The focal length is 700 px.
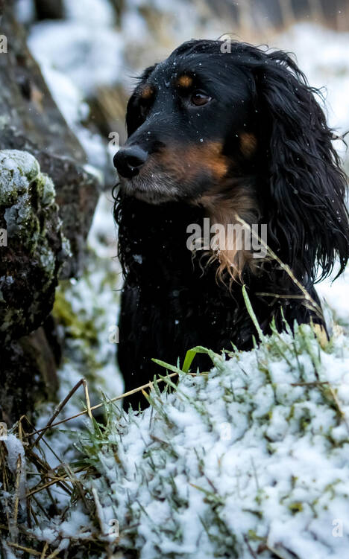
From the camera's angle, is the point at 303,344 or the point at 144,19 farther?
the point at 144,19

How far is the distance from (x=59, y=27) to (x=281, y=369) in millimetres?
6082

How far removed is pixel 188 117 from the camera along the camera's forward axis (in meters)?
2.81

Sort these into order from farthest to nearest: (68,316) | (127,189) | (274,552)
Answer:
(68,316), (127,189), (274,552)

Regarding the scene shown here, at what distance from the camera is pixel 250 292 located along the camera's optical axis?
2.88m

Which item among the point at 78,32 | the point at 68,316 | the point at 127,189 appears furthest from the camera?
the point at 78,32

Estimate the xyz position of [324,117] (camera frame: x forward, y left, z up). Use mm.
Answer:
(3108, -677, 729)

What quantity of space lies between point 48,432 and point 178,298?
2.68ft

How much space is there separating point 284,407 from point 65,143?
2.71 m

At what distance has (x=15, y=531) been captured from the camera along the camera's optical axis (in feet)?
6.12

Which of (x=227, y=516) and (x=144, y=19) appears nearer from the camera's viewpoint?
(x=227, y=516)

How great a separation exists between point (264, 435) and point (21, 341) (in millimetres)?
1498

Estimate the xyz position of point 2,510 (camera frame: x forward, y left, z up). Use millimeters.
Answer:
(1919, 457, -620)

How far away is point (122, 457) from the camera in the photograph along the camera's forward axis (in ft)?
6.33

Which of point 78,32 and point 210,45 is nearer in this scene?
point 210,45

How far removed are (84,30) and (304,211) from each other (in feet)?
16.6

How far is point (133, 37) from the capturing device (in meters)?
7.62

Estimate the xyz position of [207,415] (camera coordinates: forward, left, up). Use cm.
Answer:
(189, -9, -37)

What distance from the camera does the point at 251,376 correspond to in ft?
6.24

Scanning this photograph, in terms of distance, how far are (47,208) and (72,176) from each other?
36.7 inches

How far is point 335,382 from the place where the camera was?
1743mm

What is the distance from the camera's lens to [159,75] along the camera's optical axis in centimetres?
300

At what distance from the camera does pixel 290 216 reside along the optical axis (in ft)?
9.25
